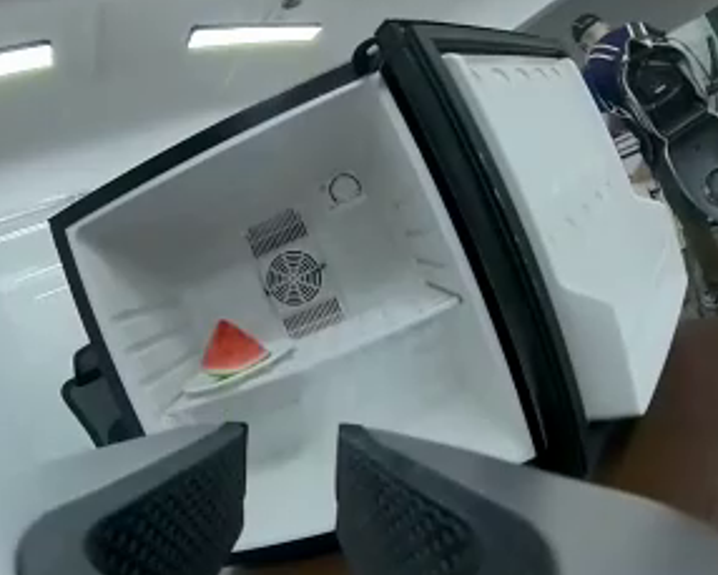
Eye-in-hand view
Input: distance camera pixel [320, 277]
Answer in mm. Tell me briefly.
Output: Its depth is about 560 mm.
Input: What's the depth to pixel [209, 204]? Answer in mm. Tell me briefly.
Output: 474 mm from the camera.
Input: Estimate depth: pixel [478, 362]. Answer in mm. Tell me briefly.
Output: Maybe 430 mm.
